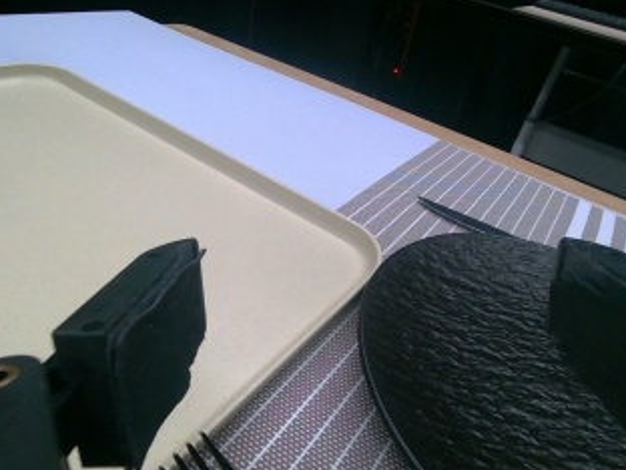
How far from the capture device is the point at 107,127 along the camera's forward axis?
0.36 meters

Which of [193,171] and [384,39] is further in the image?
[384,39]

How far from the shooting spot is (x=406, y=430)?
16.4 cm

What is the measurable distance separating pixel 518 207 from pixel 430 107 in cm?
155.2

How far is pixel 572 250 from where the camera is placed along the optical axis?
8.5 centimetres

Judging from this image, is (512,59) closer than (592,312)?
No

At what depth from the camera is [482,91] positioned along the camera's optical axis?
165.2 centimetres

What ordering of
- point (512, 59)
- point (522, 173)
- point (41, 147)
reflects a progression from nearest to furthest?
point (41, 147) < point (522, 173) < point (512, 59)

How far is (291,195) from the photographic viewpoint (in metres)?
0.30

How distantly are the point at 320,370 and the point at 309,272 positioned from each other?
0.07m

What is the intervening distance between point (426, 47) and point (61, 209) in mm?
1744

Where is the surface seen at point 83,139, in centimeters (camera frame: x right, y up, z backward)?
(-17.2, 7.2, -33.5)

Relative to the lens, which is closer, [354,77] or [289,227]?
[289,227]

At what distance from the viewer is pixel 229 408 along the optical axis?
6.74 inches

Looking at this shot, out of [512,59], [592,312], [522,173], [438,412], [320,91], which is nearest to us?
[592,312]

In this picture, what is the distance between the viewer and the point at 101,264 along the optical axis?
23.6cm

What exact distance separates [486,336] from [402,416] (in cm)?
8.3

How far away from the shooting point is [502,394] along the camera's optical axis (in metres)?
0.20

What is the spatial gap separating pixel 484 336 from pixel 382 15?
1.60m

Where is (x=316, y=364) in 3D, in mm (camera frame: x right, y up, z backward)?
(2, -62, -208)

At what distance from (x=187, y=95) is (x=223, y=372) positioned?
33.5 centimetres

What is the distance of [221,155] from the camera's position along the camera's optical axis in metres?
0.33

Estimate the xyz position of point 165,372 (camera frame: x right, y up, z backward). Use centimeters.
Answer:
(-2.6, -2.4, -7.8)
